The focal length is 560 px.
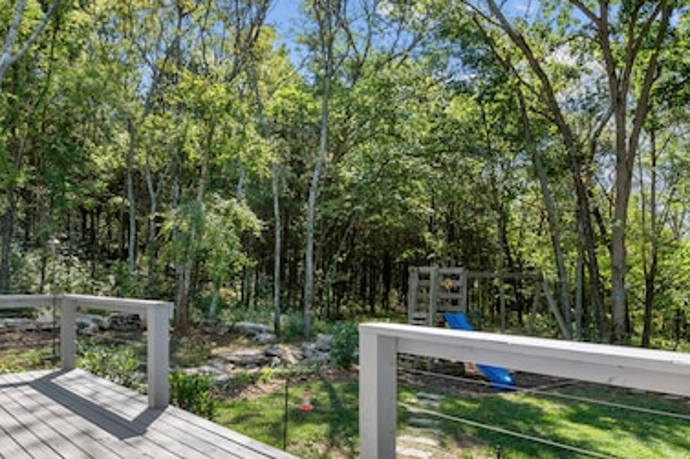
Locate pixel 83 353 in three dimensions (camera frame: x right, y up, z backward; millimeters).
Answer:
(-3089, -1480, -6461)

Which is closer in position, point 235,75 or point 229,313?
point 235,75

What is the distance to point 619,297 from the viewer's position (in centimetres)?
933

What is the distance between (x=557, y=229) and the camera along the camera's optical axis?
37.0 feet

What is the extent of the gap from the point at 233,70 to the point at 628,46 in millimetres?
7272

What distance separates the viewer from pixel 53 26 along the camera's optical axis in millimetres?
13067

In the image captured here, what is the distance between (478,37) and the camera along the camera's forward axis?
10673 millimetres

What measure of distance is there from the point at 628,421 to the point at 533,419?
4.27ft

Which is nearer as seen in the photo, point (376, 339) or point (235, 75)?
point (376, 339)

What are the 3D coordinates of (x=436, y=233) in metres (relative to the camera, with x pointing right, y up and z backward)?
(2.76, -0.15, -16.78)

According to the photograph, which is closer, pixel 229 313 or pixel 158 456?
pixel 158 456

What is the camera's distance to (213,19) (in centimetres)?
1256

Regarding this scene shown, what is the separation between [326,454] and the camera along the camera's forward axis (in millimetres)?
4450

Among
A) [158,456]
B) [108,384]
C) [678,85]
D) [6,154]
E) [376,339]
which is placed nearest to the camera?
[376,339]

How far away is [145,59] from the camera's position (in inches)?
545

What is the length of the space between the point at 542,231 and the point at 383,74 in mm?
5549

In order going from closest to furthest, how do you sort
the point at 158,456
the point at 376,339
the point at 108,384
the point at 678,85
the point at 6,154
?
the point at 376,339
the point at 158,456
the point at 108,384
the point at 678,85
the point at 6,154

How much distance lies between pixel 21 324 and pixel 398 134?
8542 mm

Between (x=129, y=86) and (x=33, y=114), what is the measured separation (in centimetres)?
226

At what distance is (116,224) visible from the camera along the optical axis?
20977 mm

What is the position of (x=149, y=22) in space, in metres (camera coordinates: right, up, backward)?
(-4.62, 4.84, -13.64)

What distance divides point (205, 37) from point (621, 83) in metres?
8.63

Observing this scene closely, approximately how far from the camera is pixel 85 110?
45.9 ft
